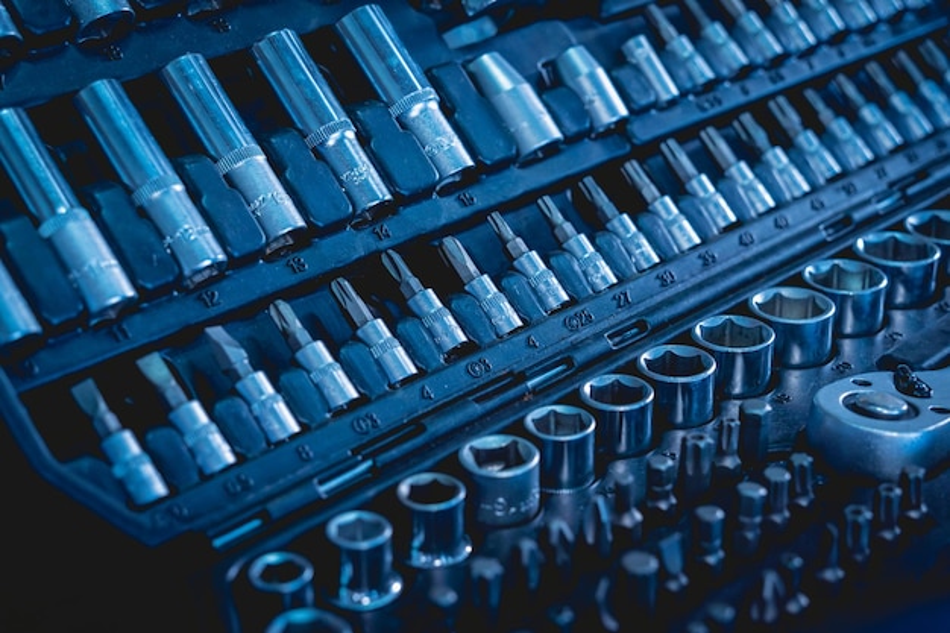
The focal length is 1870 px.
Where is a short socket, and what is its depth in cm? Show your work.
Location: (503, 478)
Edge pixels: (492, 436), (513, 524)
Size in the image = sqrt((513 - 492)^2 + (524 - 436)^2) = 90 px
Real size ≈ 2.3 cm
Distance from the camera = focal length * real size / size in the image = 1870 * 2.3 / 90 = 47.8 cm
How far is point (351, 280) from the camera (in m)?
0.520
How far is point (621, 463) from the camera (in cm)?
50.1
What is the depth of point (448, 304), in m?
0.521
